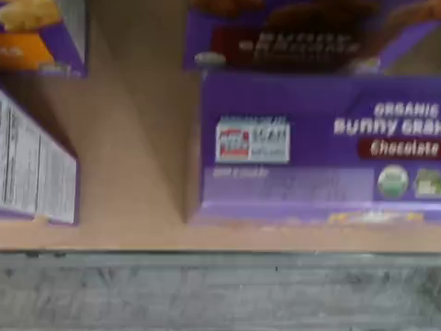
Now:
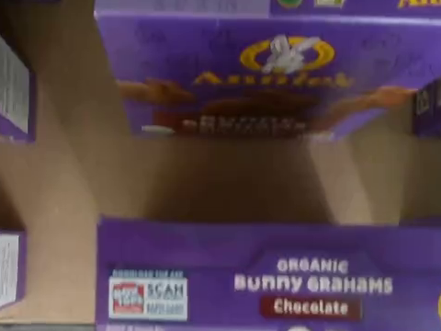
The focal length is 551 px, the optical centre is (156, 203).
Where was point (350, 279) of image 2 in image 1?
[440, 121]
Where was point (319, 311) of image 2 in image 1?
[412, 151]
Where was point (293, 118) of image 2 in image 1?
[349, 35]
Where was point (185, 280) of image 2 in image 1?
[288, 126]
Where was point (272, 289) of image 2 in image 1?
[369, 131]
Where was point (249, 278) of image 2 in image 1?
[348, 121]
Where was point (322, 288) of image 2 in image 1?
[415, 130]
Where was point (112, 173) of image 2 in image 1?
[162, 106]
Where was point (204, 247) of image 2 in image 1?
[305, 96]
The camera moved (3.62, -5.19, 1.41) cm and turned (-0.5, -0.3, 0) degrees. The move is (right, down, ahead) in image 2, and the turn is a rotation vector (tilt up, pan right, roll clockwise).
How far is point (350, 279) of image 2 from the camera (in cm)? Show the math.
Match in image 1: (440, 121)
Lens distortion: small
Without the rotation = (440, 121) rotated by (0.5, 0.3, 0) degrees = (444, 116)
Parallax in y = 116 - 279 = -163 px
Pixels from centre = 116 - 203 = -87 px
Depth = (focal length × move down - pixels from centre × move ahead) / parallax = (551 × (-5.19) - (-87) × 1.41) / (-163) = (-2859.69 - (-122.67)) / (-163) = -2737.02 / (-163) = 16.8 cm
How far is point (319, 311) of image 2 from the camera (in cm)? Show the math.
Match in image 1: (412, 151)
Lens distortion: small
Without the rotation = (412, 151) rotated by (0.5, 0.3, 0) degrees = (416, 146)
Parallax in y = 146 - 311 = -165 px
Pixels from centre = 146 - 203 = -57 px
Depth = (focal length × move down - pixels from centre × move ahead) / parallax = (551 × (-5.19) - (-57) × 1.41) / (-165) = (-2859.69 - (-80.37)) / (-165) = -2779.32 / (-165) = 16.8 cm
